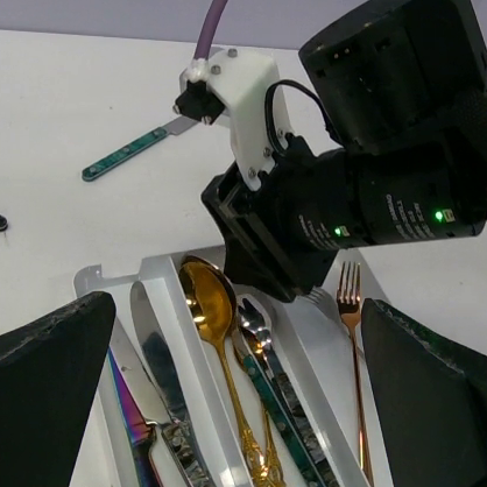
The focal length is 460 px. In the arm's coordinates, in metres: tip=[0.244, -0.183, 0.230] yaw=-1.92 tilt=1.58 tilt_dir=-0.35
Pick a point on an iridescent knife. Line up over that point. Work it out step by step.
Iridescent knife: at (131, 406)
Where the gripper would land: (145, 473)
Offset right in the picture: about -0.017 m
Offset up in the picture: about 0.043 m
Picture right, in the arm's axes = (cos(yaw), sin(yaw)) = (cos(-1.92), sin(-1.92)) = (-0.342, -0.940)
Picture up, in the arm's axes = (-sin(yaw), cos(yaw)) = (0.940, -0.342)
Move = offset right * picture right + offset up * picture up = -0.017 * (-0.342, -0.940) + 0.043 * (0.940, -0.342) = (0.046, 0.001) m
New position = tip + move = (0.244, -0.183) + (0.046, 0.001) = (0.290, -0.182) m
Length of the move = sqrt(0.046^2 + 0.001^2) = 0.046 m
Already lined up (within 0.02 m)? 0.046 >= 0.02, so no
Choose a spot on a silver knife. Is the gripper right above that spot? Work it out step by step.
Silver knife: at (154, 359)
Where the gripper would land: (145, 473)
Offset right in the picture: about -0.006 m
Offset up in the picture: about 0.081 m
Picture right, in the arm's axes = (cos(yaw), sin(yaw)) = (cos(-1.92), sin(-1.92)) = (-0.342, -0.940)
Picture up, in the arm's axes = (-sin(yaw), cos(yaw)) = (0.940, -0.342)
Move = offset right * picture right + offset up * picture up = -0.006 * (-0.342, -0.940) + 0.081 * (0.940, -0.342) = (0.078, -0.022) m
New position = tip + move = (0.244, -0.183) + (0.078, -0.022) = (0.322, -0.205) m
Length of the move = sqrt(0.078^2 + (-0.022)^2) = 0.081 m
Lined up (within 0.02 m)? 0.081 >= 0.02, so no
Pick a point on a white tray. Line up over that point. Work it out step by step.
White tray: at (90, 282)
Where the gripper would land: (145, 473)
Offset right in the picture: about -0.066 m
Offset up in the picture: about 0.135 m
Picture right, in the arm's axes = (cos(yaw), sin(yaw)) = (cos(-1.92), sin(-1.92)) = (-0.342, -0.940)
Picture up, in the arm's axes = (-sin(yaw), cos(yaw)) = (0.940, -0.342)
Move = offset right * picture right + offset up * picture up = -0.066 * (-0.342, -0.940) + 0.135 * (0.940, -0.342) = (0.149, 0.016) m
New position = tip + move = (0.244, -0.183) + (0.149, 0.016) = (0.393, -0.167) m
Length of the move = sqrt(0.149^2 + 0.016^2) = 0.150 m
Already lined up (within 0.02 m)? 0.150 >= 0.02, so no
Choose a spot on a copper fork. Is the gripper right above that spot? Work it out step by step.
Copper fork: at (352, 322)
Where the gripper would land: (145, 473)
Offset right in the picture: about 0.162 m
Offset up in the picture: about 0.137 m
Picture right, in the arm's axes = (cos(yaw), sin(yaw)) = (cos(-1.92), sin(-1.92)) = (-0.342, -0.940)
Picture up, in the arm's axes = (-sin(yaw), cos(yaw)) = (0.940, -0.342)
Move = offset right * picture right + offset up * picture up = 0.162 * (-0.342, -0.940) + 0.137 * (0.940, -0.342) = (0.073, -0.199) m
New position = tip + move = (0.244, -0.183) + (0.073, -0.199) = (0.317, -0.382) m
Length of the move = sqrt(0.073^2 + (-0.199)^2) = 0.212 m
Lined up (within 0.02 m)? 0.212 >= 0.02, so no
